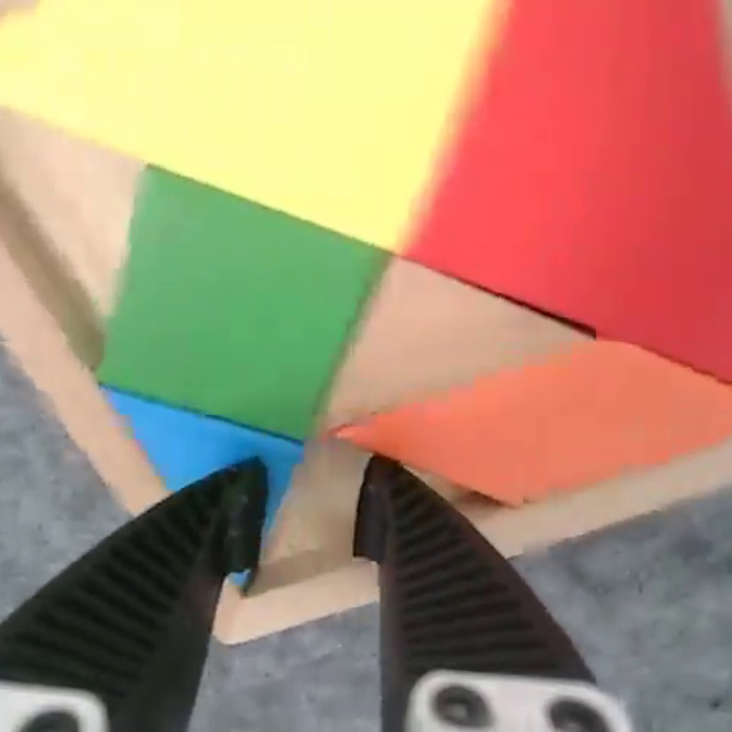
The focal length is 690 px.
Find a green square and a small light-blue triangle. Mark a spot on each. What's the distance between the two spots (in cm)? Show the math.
Green square: at (240, 301), depth ≈ 11.0 cm
Small light-blue triangle: at (189, 446), depth ≈ 12.3 cm
Gap in the image plane ≈ 2.6 cm
Depth gap = 12.3 − 11.0 = 1.3 cm
Straight-line distance = √(gap in the image plane² + depth gap²) = √(2.6² + 1.3²) = 2.9 cm
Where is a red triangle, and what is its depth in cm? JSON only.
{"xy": [592, 199], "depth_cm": 9.8}
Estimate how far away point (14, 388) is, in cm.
11.8
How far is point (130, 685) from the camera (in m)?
0.078
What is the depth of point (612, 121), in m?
0.093
